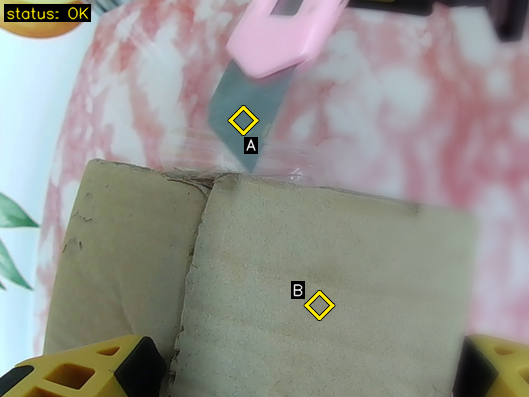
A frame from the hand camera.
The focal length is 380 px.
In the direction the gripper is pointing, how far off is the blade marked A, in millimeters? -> 18
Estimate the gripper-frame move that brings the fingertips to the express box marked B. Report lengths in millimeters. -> right 9, up 20 and back 2
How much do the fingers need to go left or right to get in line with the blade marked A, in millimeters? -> left 7
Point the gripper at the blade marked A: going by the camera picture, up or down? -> up
